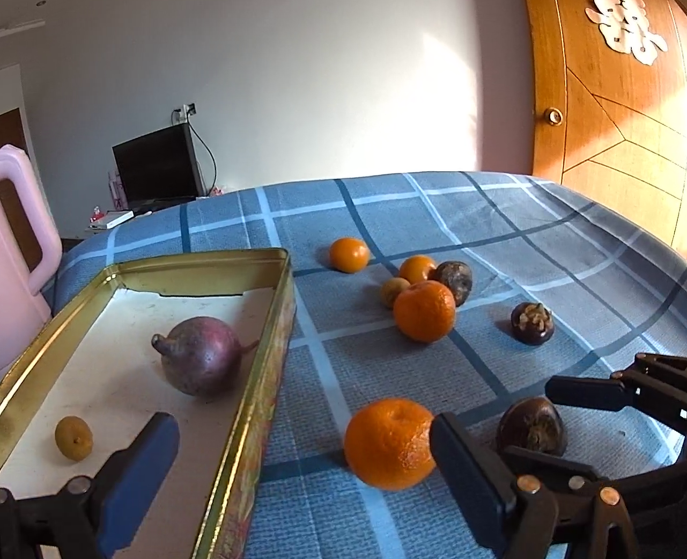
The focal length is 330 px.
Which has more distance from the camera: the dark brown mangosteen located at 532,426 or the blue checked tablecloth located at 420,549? dark brown mangosteen
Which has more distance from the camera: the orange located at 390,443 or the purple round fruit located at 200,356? purple round fruit
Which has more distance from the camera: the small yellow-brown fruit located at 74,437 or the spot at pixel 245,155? spot at pixel 245,155
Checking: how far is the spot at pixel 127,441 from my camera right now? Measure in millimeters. 151
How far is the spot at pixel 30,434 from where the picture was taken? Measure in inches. 5.4
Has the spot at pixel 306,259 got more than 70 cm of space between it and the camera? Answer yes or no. No.
